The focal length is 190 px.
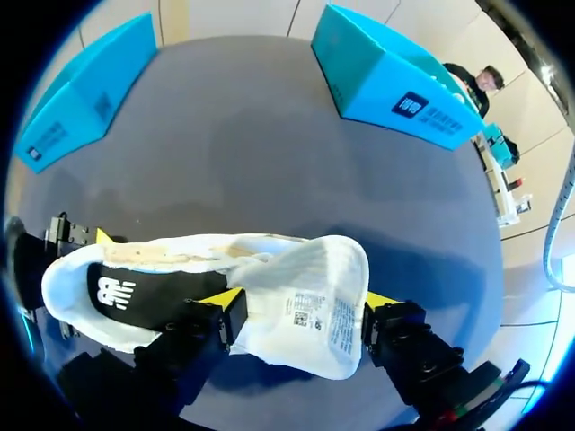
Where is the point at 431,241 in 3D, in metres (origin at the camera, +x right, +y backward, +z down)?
(0.223, -0.263, 0.036)

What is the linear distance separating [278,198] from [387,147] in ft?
0.698

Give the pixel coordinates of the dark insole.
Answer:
(118, 291)

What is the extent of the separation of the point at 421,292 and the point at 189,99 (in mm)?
471

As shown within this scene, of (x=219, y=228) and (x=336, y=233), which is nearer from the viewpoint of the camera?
(x=219, y=228)

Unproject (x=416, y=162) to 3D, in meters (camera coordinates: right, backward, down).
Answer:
(0.220, -0.297, -0.110)

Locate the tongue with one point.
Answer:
(310, 310)

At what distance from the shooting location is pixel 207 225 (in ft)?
0.604

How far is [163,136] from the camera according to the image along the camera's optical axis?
0.190 meters

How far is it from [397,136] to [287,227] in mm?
279

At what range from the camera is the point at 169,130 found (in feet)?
0.635

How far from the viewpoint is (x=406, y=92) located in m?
0.202

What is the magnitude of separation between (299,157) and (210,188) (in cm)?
11.5

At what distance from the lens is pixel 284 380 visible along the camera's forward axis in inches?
6.36

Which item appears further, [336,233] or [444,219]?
[444,219]

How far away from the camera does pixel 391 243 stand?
9.34 inches

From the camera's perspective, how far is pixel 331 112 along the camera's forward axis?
0.268 meters

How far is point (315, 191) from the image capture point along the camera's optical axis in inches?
8.87

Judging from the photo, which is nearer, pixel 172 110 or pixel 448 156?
pixel 172 110
